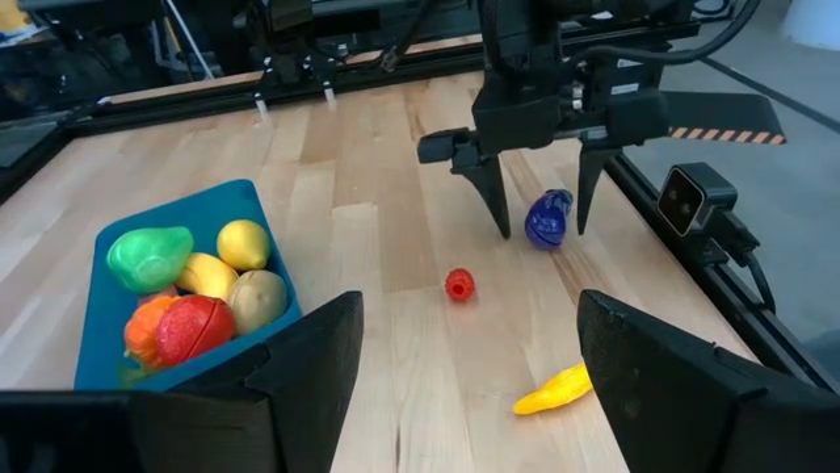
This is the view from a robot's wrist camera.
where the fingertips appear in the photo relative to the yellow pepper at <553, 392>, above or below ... above
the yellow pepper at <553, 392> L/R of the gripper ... right
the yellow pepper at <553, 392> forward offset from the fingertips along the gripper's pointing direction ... 10.4 cm
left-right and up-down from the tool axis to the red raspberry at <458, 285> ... right: 1.5 cm, then down: 8.2 cm
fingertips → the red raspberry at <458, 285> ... 20.6 cm
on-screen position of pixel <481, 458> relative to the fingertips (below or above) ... below
